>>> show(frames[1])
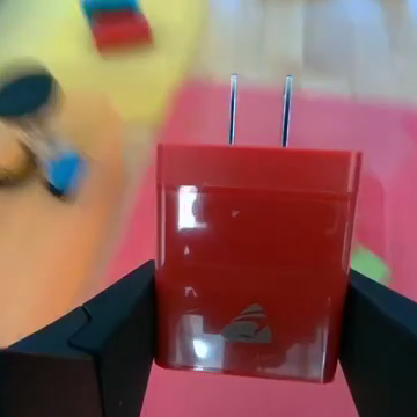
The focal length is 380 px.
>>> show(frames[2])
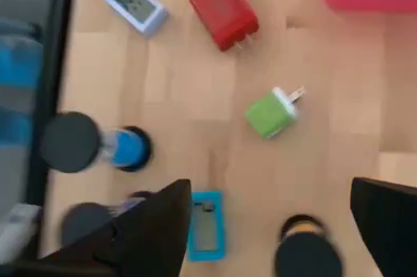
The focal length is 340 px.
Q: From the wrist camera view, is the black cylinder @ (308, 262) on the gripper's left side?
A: no
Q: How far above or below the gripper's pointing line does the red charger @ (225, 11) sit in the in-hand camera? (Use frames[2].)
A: Approximately 5.4cm up.
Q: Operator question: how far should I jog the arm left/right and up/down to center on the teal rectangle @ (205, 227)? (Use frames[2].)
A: Just 4.7cm to the left and 13.2cm down.
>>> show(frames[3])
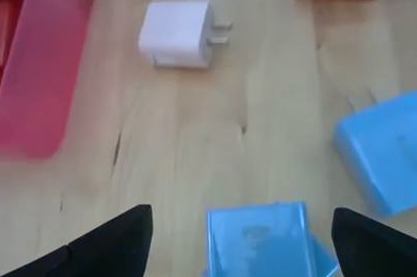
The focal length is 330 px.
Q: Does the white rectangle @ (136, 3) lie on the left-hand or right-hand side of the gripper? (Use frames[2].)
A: Left for the white rectangle @ (136, 3).
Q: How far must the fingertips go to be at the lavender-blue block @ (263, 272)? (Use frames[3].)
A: approx 3.7cm
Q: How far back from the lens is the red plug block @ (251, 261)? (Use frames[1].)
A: 8.4cm from the camera.
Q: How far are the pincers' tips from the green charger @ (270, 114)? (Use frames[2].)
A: 19.2cm away.
